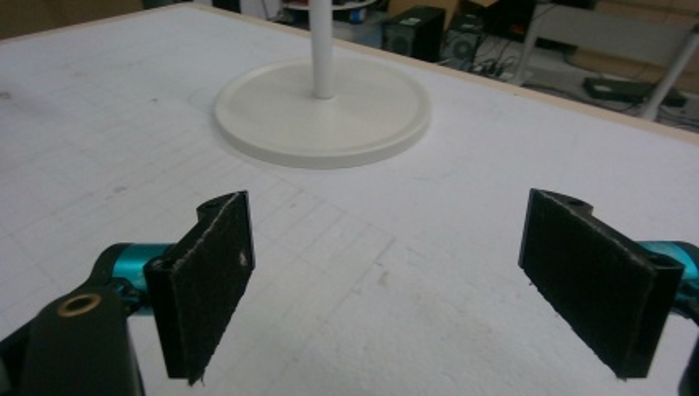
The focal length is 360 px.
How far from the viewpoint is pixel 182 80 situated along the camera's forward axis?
1.323 feet

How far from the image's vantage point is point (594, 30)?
1.539 m

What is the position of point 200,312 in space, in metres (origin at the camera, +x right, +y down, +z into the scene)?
(-0.030, 0.023, 0.072)

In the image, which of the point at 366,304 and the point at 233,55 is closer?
the point at 366,304

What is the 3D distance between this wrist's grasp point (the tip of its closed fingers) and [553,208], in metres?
0.048

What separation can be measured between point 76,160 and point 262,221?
0.569ft

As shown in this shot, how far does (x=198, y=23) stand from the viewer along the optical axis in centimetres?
56.7

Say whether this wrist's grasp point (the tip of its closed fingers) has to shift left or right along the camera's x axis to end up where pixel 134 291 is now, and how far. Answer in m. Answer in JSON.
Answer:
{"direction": "left", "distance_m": 0.051}

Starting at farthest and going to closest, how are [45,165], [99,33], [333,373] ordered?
[99,33], [45,165], [333,373]

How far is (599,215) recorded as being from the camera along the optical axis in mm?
244

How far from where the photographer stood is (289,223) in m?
0.234

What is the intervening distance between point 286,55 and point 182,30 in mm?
197

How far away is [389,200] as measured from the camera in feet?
0.829

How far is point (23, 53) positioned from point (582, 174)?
2.131ft

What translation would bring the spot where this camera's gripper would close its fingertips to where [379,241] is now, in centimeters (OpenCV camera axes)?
(1.0, 2.1, 11.1)

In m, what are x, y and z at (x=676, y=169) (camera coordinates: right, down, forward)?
(0.265, -0.023, 0.287)

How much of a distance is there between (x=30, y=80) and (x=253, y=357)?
0.439 m

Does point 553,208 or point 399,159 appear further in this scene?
point 399,159

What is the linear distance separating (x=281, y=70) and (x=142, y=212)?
0.228 metres

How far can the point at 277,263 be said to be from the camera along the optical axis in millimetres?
209

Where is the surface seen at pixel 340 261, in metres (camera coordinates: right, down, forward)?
(-0.005, 0.038, 0.211)

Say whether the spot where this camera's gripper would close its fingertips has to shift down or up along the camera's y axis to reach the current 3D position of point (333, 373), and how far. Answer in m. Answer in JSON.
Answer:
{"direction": "down", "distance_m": 0.074}

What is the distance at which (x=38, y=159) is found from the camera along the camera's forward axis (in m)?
0.283

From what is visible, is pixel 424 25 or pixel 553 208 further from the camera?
pixel 424 25

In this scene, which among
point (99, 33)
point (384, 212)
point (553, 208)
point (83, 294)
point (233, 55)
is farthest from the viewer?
point (99, 33)

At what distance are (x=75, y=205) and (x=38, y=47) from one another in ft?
1.266

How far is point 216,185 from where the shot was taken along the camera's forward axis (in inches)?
10.31
